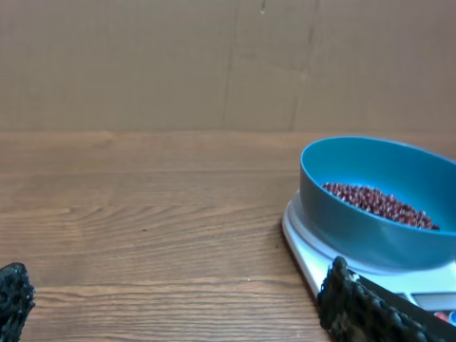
Operator: Which is nearer to the fingers' tips: the blue bowl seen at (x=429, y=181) or the scale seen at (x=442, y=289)?
Robot: the scale
